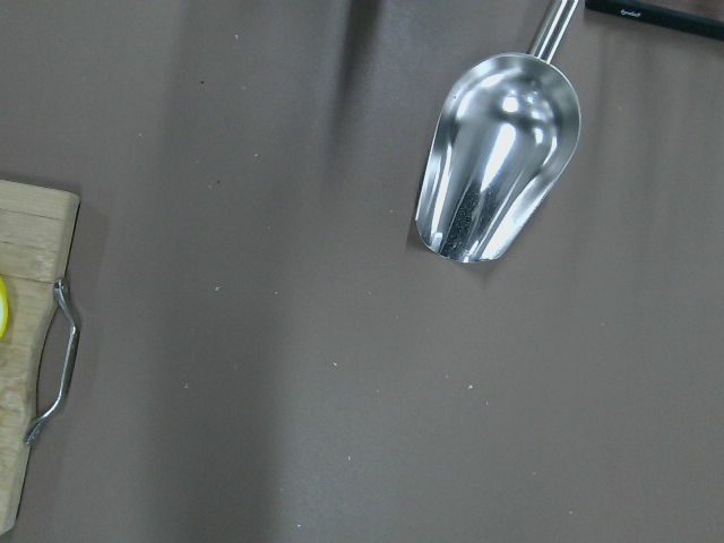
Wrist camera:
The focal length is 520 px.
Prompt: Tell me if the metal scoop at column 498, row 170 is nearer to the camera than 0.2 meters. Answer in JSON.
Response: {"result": false}

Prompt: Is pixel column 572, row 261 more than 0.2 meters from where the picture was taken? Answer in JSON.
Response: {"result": true}

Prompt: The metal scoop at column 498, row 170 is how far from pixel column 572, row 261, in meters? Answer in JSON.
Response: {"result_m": 0.095}

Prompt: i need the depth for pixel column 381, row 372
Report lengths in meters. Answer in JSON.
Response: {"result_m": 0.391}

